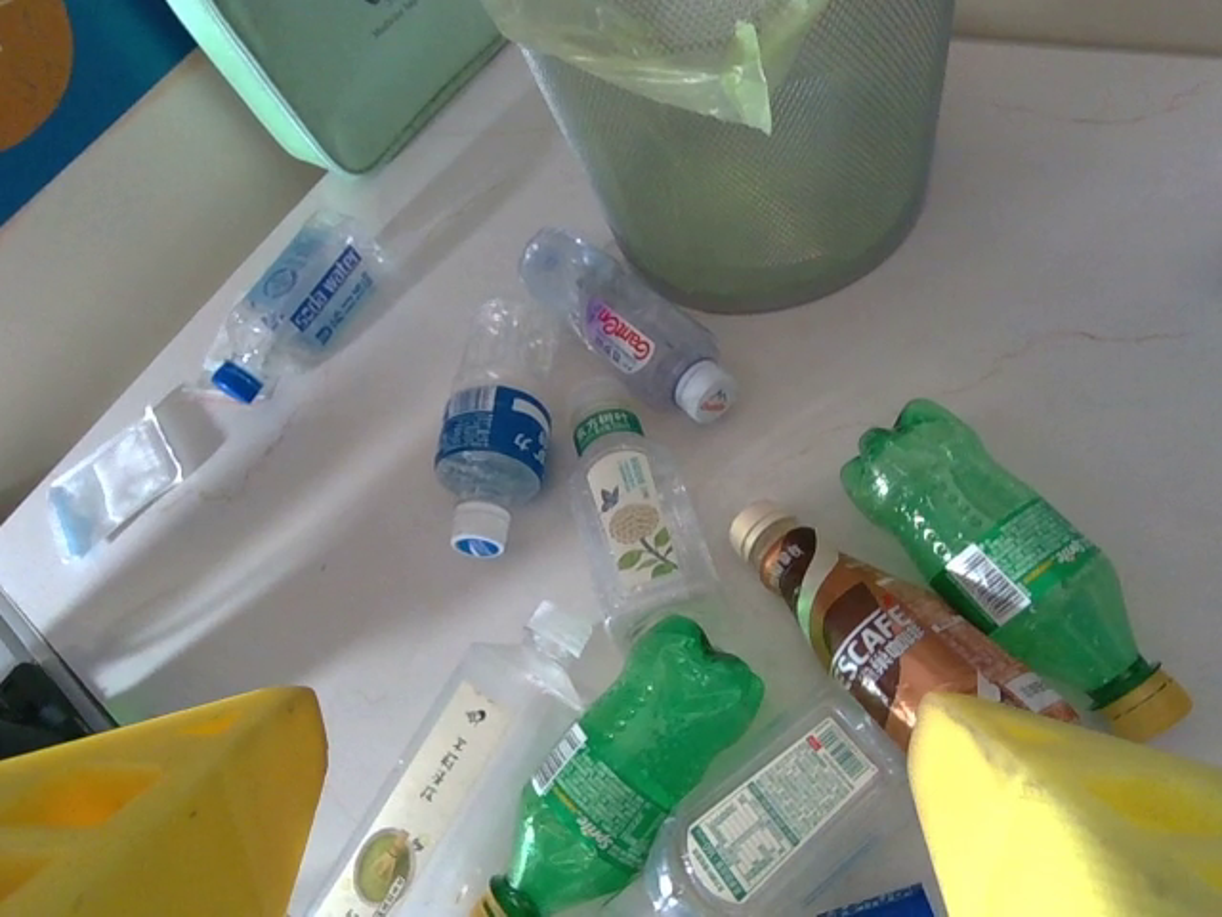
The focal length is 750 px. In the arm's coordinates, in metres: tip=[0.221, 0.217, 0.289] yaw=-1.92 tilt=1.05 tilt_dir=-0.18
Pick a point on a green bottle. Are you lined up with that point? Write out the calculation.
Green bottle: pixel (684, 698)
Where the gripper would land, going straight down: (785, 853)
Gap right in the image ≈ -0.035 m
Gap up in the image ≈ 0.059 m
Image right, in the arm's axes = (cos(yaw), sin(yaw)) = (cos(-1.92), sin(-1.92)) = (-0.342, -0.940)
Image up, in the arm's axes = (-sin(yaw), cos(yaw)) = (0.940, -0.342)
Move = gap right * image right + gap up * image up = -0.035 * (-0.342, -0.940) + 0.059 * (0.940, -0.342) = (0.067, 0.013) m
New position = tip + move = (0.221, 0.217) + (0.067, 0.013) = (0.288, 0.230) m
Length of the move = sqrt(0.067^2 + 0.013^2) = 0.068 m
Lined up (within 0.02 m)? 0.068 >= 0.02, so no
